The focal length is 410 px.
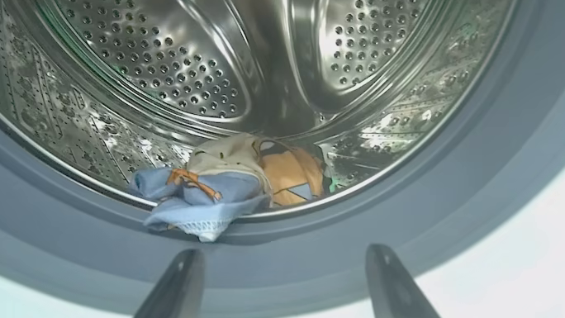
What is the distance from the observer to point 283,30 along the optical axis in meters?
0.454

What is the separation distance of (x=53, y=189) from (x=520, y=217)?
23.7 cm

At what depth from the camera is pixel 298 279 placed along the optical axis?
20.8 cm

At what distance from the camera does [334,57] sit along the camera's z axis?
46.7 cm

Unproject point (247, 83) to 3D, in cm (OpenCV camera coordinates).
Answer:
(-4.1, -8.9, 48.8)

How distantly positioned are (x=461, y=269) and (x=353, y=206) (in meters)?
0.065

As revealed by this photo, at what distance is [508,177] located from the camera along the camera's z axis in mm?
169

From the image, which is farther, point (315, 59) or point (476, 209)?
point (315, 59)

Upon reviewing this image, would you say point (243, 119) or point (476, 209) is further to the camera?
point (243, 119)

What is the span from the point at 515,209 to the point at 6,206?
23.9 cm

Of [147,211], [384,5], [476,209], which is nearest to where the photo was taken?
[476,209]

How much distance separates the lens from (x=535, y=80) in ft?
0.528

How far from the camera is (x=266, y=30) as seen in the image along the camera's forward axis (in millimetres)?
455

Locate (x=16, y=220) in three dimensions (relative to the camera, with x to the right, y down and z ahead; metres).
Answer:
(-0.126, 0.030, 0.194)

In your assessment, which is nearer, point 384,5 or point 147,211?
point 147,211

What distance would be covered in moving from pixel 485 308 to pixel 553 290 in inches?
1.43

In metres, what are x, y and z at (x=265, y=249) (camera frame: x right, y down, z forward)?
(-0.009, 0.051, 0.226)

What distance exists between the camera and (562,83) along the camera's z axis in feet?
0.491

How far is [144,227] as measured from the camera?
0.777 ft

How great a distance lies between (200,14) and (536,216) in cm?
37.9

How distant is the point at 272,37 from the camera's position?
1.507 ft

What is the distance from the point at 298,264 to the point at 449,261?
78 millimetres

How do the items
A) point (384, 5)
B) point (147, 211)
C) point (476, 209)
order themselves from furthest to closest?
point (384, 5) → point (147, 211) → point (476, 209)
